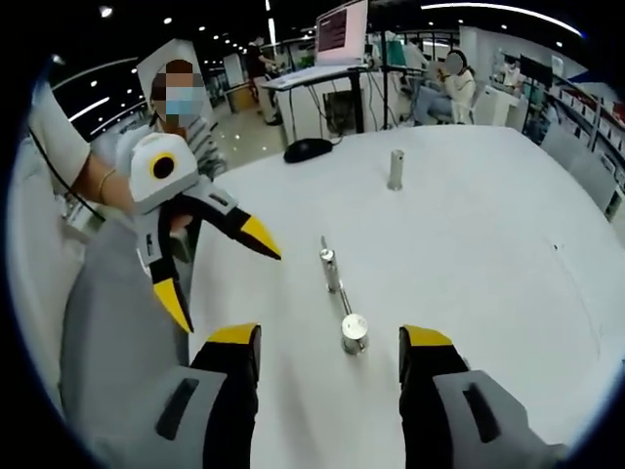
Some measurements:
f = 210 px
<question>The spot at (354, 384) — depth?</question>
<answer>155 millimeters.</answer>
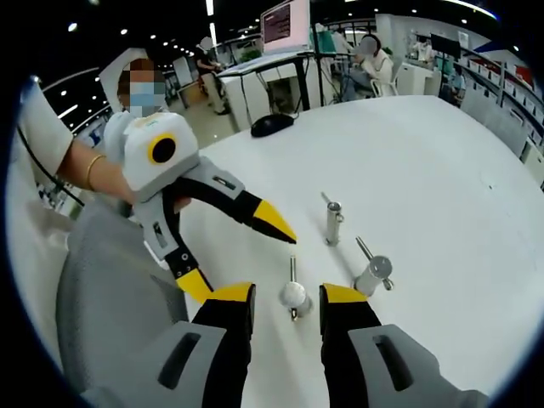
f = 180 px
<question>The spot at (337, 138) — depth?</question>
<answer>343 millimeters.</answer>
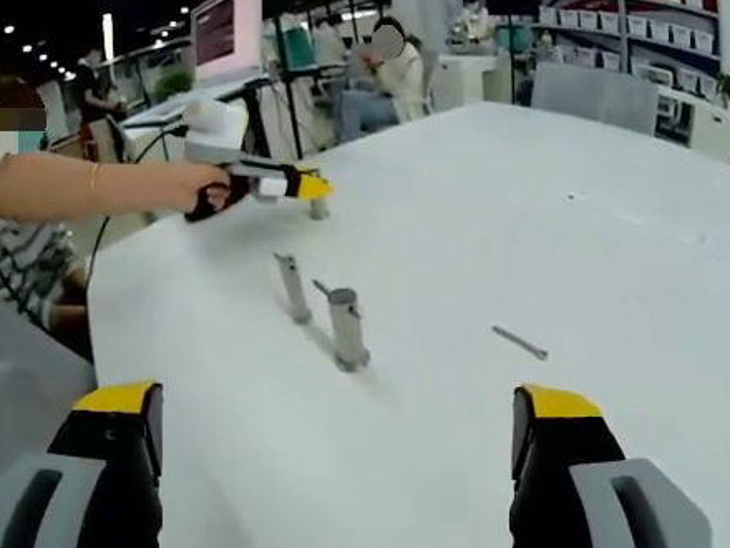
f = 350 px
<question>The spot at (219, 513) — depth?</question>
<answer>164 millimeters.</answer>
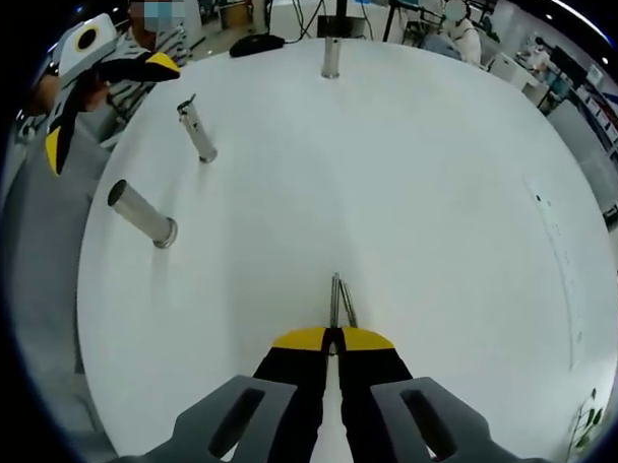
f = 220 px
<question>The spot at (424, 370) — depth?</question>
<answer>106 millimeters.</answer>
